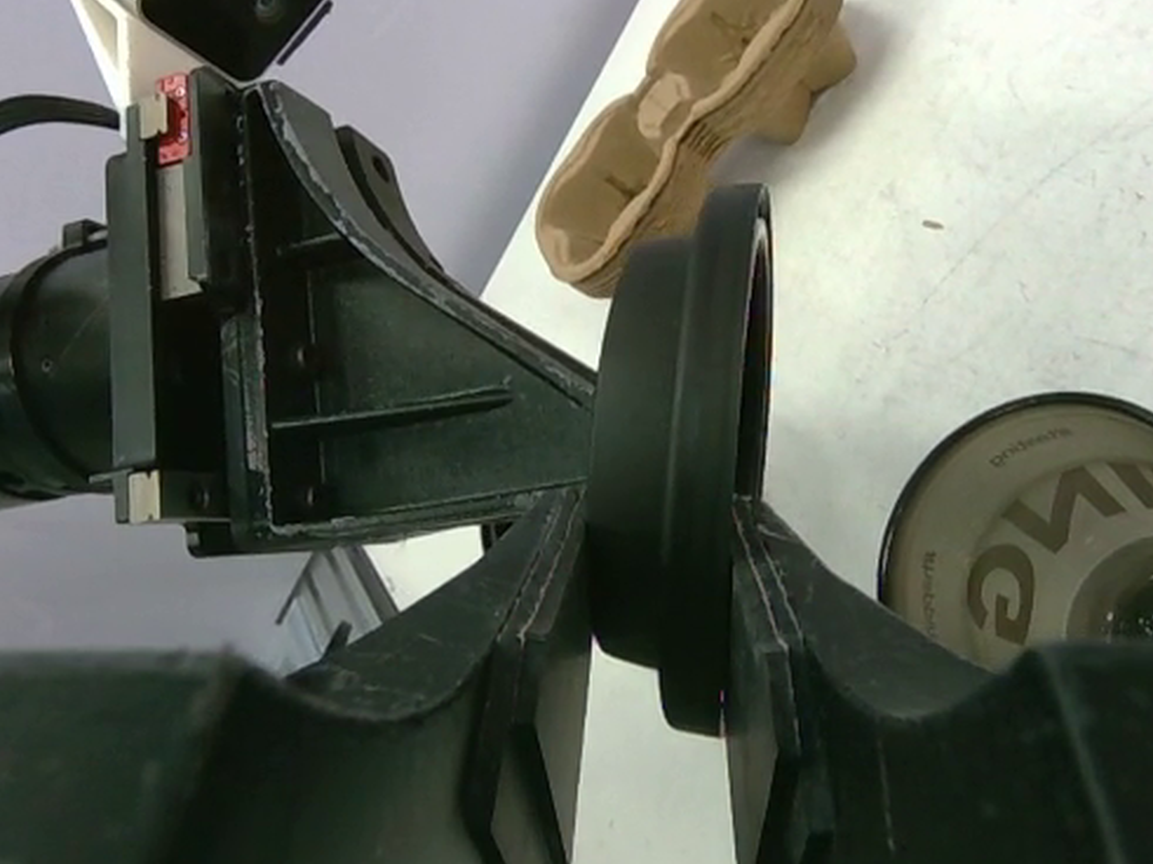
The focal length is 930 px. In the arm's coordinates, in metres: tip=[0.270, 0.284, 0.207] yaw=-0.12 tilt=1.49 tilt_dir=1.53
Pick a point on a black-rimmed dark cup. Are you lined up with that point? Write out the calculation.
Black-rimmed dark cup: at (1067, 517)
Spot straight below the gripper: (1149, 705)
Gap right in the image ≈ 0.004 m
Gap up in the image ≈ 0.047 m
Image right, in the arm's axes = (cos(yaw), sin(yaw)) = (cos(-0.12), sin(-0.12)) = (0.993, -0.120)
Image up, in the arm's axes = (-sin(yaw), cos(yaw)) = (0.120, 0.993)
Move = gap right × image right + gap up × image up = 0.004 × (0.993, -0.120) + 0.047 × (0.120, 0.993) = (0.010, 0.046) m
Goal = tip + move = (0.270, 0.284) + (0.010, 0.046) = (0.280, 0.330) m
Length of the move = √(0.010² + 0.046²) = 0.047 m
Lined up (within 0.02 m)? 0.047 ≥ 0.02, so no
